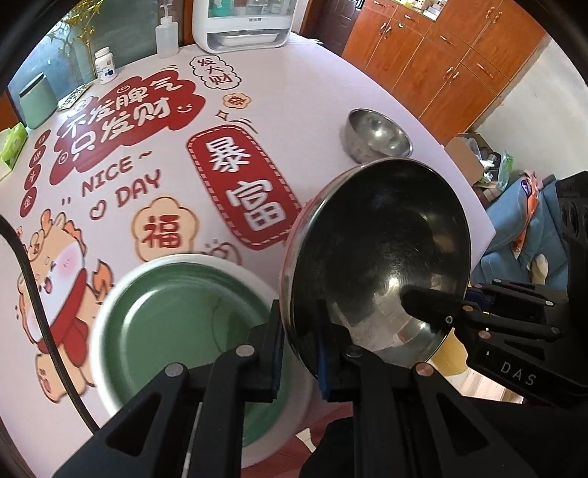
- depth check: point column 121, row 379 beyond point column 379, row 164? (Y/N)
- Y
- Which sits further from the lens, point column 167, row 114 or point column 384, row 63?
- point column 384, row 63
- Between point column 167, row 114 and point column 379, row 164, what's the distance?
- 36.8 cm
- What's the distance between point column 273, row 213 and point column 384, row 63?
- 202.3 cm
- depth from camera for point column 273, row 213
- 27.0 cm
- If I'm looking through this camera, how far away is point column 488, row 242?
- 35.6 cm
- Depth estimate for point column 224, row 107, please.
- 33.4 cm
